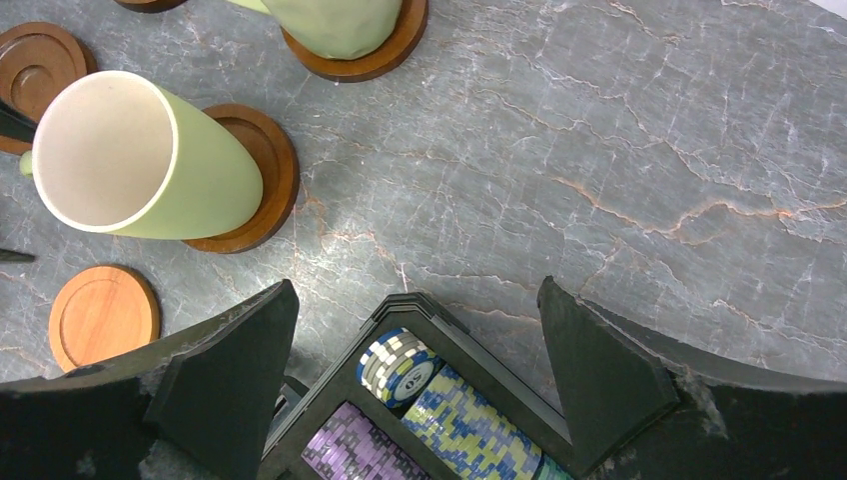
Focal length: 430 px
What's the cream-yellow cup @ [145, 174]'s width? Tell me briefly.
Looks like 75 mm.

